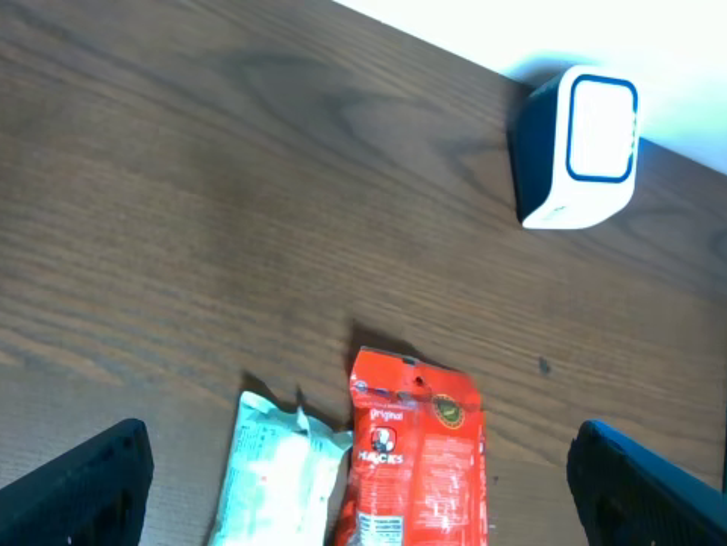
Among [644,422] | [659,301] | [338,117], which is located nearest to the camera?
[338,117]

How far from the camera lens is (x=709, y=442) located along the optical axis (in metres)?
0.482

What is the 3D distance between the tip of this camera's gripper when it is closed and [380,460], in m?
0.250

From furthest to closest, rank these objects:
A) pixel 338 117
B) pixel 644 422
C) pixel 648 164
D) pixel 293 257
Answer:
1. pixel 648 164
2. pixel 644 422
3. pixel 338 117
4. pixel 293 257

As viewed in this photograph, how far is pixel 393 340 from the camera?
390 millimetres

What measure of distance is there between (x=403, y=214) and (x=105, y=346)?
24.5 cm

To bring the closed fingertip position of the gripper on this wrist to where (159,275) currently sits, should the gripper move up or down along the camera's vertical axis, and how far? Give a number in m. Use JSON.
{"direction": "up", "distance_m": 0.032}

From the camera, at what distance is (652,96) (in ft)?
1.579

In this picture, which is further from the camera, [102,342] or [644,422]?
[644,422]

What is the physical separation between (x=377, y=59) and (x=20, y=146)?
11.38 inches

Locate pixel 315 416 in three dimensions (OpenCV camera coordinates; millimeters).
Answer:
(-35, 104, 356)

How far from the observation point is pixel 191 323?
34.1 centimetres

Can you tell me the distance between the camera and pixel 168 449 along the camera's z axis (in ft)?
1.051

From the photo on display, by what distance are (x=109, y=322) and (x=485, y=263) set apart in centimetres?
30.0

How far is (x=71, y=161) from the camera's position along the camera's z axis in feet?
1.098

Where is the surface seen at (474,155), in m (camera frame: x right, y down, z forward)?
(0.102, -0.108, 0.454)

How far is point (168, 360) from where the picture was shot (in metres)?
0.331

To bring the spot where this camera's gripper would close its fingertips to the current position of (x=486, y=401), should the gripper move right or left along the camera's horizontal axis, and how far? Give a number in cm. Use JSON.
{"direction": "right", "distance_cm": 10.4}

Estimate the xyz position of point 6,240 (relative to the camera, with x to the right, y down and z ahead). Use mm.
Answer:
(-231, -21, 312)

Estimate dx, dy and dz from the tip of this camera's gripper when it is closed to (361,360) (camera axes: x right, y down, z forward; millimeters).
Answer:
(0, 27, 252)

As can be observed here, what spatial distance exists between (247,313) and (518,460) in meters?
0.252

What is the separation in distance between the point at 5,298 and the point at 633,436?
516 millimetres

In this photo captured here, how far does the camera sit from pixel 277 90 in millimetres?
399

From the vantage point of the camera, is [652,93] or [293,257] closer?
[293,257]

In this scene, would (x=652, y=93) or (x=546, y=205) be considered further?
(x=652, y=93)

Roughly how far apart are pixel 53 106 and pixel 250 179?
14.3 cm

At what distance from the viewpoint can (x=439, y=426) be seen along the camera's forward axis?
350 mm
